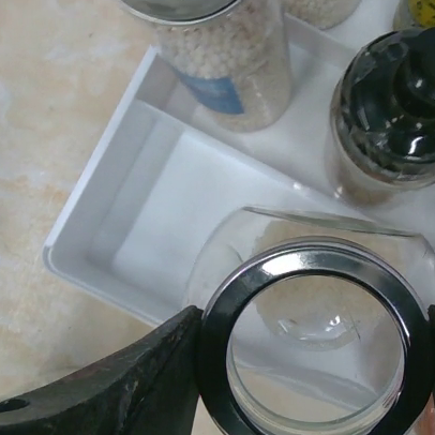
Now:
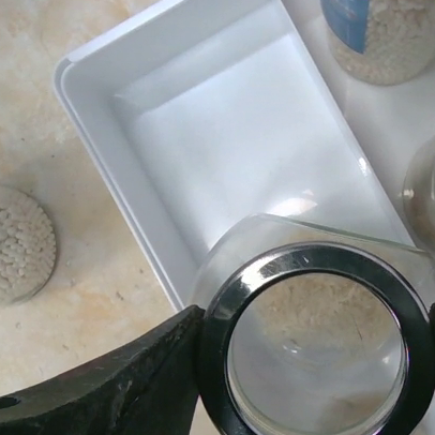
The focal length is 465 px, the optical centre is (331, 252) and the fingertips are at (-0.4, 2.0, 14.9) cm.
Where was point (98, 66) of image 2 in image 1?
[69, 238]
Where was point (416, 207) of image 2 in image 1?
[349, 189]
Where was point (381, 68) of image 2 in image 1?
[263, 113]
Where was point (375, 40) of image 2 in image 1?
[247, 99]
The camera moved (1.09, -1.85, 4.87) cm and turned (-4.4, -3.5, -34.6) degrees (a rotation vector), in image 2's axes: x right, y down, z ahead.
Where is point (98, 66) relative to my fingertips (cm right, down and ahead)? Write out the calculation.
Same point in image 1: (69, 238)
Lens distortion: small
Without the rotation = (69, 238) rotated by (4.4, 3.5, 34.6) degrees = (163, 68)
Shift in x = 163 - 98 = 65 px
Pixels from centre = 163 - 331 = -168 px
Depth = (focal length · move right - pixels from centre · move ahead) / shift = (465 · 1.09 - (-168) · 4.87) / 65 = (506.85 - (-818.16)) / 65 = 1325.01 / 65 = 20.4 cm
Right of the camera ≈ -10.4 cm
Down from the camera ≈ -8.2 cm
Offset = (right, down, depth) - fingertips = (-10.4, -8.2, 20.4) - (-0.4, 2.0, 14.9) = (-10.0, -10.2, 5.5) cm
If I closed now, would that point be between the fingertips? no
